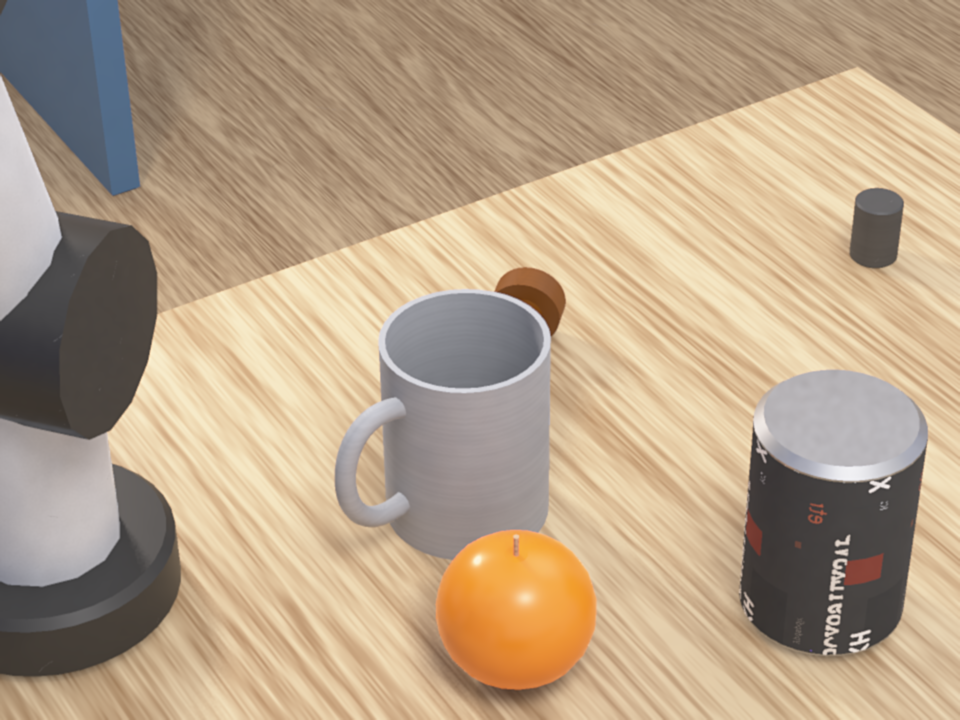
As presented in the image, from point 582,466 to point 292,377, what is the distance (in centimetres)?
16.4

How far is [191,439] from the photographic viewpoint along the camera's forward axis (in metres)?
1.119

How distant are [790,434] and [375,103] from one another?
1905 millimetres

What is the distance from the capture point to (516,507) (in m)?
1.036

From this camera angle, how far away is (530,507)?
104.4 centimetres

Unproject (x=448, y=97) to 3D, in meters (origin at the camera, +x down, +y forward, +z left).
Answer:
(-0.329, 2.808, 0.040)

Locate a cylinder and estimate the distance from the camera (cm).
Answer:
(876, 227), 121.3 cm

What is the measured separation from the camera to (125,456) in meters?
1.109

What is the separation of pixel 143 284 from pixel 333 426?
204 mm

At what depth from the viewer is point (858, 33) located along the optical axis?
115.18 inches

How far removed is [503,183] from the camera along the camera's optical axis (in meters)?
2.650

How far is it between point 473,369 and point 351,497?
0.102 metres

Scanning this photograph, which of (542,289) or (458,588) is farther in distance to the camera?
(542,289)

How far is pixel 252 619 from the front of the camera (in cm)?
101.6

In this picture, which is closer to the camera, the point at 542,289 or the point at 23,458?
the point at 23,458

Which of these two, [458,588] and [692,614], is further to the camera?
[692,614]

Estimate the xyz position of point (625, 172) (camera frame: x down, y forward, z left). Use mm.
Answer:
(-110, 1310, -85)

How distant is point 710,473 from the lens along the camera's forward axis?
1094 mm
